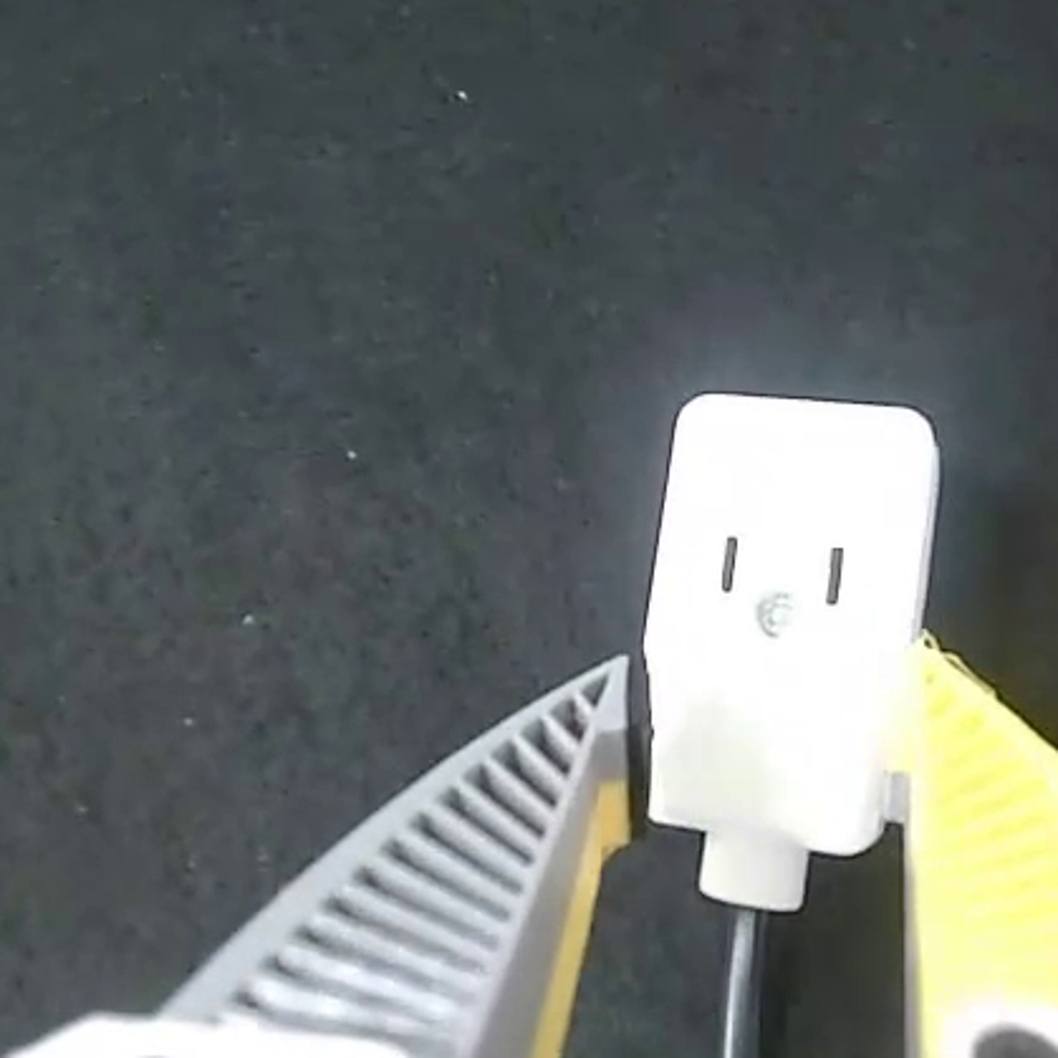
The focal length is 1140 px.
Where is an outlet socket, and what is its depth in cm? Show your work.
Position in the image: (784, 554)
Edges: (742, 904), (815, 402)
Apparent size = sqrt((815 - 742)^2 + (904 - 402)^2) = 507 px
Real size ≈ 5.6 cm
Distance = focal length * real size / apparent size = 1140 * 5.6 / 507 = 12.6 cm
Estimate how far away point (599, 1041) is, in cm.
14.6
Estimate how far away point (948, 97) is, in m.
0.169
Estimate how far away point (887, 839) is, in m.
0.146
